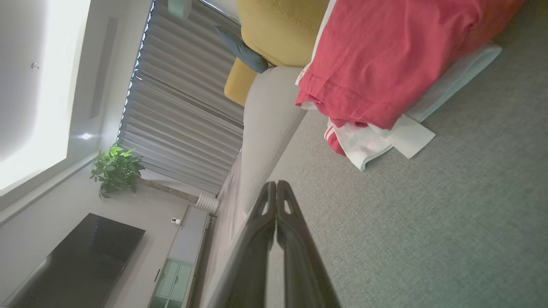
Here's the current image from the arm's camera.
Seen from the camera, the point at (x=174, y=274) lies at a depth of 2.28 m.
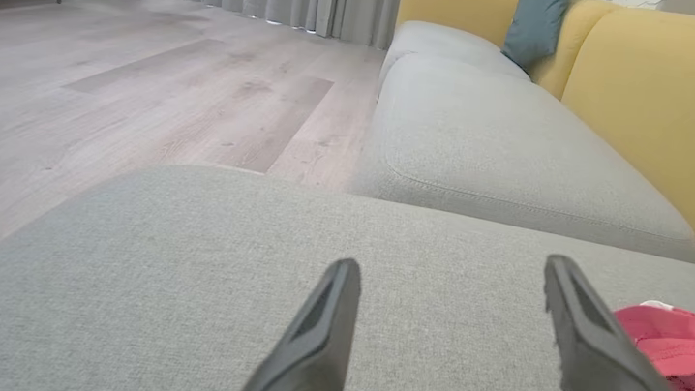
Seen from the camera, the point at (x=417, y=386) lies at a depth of 0.26 m.
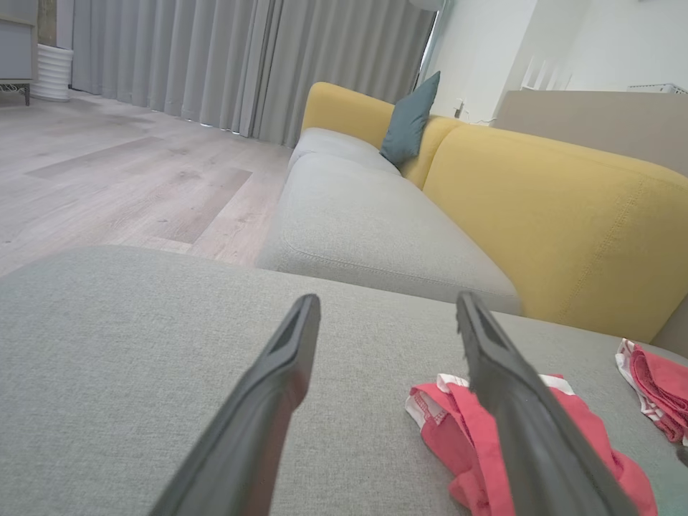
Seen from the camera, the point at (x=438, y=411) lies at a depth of 0.25 m.
